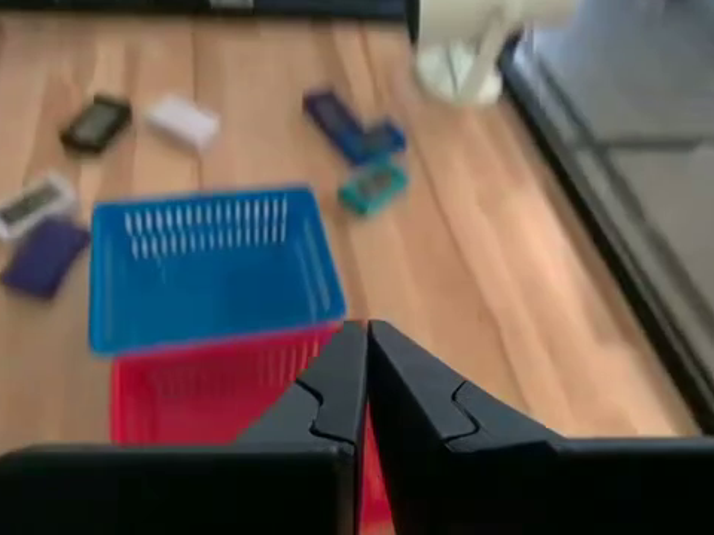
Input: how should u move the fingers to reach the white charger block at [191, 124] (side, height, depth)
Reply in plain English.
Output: Seen from the gripper's frame, the fingertips reach the white charger block at [191, 124] by moving 140 mm to the left, 22 mm up and 371 mm forward.
